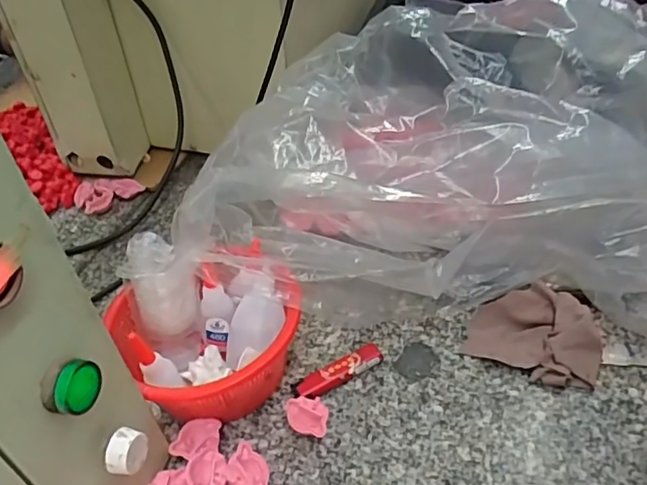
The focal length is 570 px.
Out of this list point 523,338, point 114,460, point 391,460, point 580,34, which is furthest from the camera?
point 580,34

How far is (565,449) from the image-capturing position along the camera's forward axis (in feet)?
1.261

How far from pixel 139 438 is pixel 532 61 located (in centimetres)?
58.4

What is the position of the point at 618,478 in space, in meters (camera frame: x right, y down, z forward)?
(0.189, 0.151, 0.366)

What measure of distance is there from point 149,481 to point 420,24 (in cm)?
46.3

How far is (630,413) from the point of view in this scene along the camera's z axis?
15.69 inches

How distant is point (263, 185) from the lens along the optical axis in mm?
411

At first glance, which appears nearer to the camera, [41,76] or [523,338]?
[523,338]

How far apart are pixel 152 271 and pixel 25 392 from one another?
0.150 metres

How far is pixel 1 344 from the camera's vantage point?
25.9cm

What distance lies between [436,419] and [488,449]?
4.1 cm

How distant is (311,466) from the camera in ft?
1.307

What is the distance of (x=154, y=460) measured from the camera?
0.394 meters

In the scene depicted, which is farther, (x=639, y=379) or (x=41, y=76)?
(x=41, y=76)

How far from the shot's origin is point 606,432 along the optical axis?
1.282ft

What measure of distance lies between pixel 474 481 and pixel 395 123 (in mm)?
267

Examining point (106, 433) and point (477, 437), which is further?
point (477, 437)

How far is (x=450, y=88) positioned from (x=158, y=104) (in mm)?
378

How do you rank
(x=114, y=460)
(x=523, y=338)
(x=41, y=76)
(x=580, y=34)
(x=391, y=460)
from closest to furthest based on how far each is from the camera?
(x=114, y=460)
(x=391, y=460)
(x=523, y=338)
(x=580, y=34)
(x=41, y=76)

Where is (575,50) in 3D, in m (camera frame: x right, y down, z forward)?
(0.249, -0.189, 0.563)

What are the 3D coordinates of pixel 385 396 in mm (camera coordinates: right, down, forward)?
(47, 117, 435)

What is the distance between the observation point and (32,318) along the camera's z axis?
278mm

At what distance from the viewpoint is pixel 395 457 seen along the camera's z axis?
39.6 centimetres
